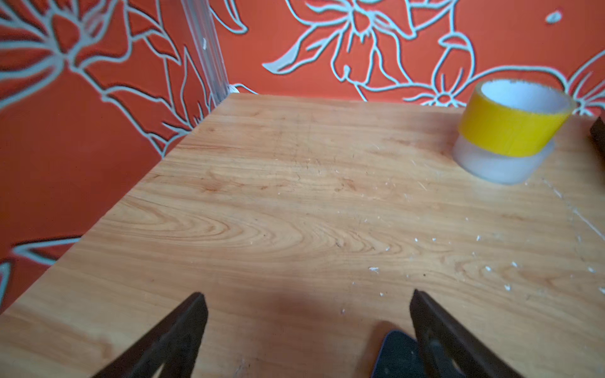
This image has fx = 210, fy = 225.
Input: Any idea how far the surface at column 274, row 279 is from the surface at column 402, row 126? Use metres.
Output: approx. 0.320 meters
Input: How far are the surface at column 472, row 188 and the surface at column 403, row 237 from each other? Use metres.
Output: approx. 0.123 meters
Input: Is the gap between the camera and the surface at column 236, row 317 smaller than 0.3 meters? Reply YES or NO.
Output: YES
